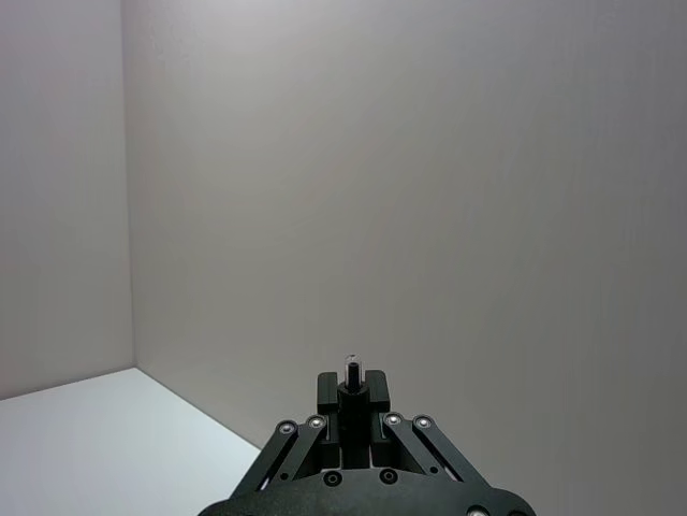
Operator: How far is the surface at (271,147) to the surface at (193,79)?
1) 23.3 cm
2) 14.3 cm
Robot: 1) 23.3 cm
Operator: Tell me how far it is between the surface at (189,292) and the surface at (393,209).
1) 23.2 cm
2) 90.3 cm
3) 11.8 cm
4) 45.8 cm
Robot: 4) 45.8 cm
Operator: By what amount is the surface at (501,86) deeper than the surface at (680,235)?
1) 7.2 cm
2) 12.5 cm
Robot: 1) 7.2 cm
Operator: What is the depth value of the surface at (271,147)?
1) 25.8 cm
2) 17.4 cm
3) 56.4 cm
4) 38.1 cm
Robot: 3) 56.4 cm
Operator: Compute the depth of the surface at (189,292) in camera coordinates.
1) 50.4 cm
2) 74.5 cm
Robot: 2) 74.5 cm
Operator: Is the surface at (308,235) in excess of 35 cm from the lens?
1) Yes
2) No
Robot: 1) Yes
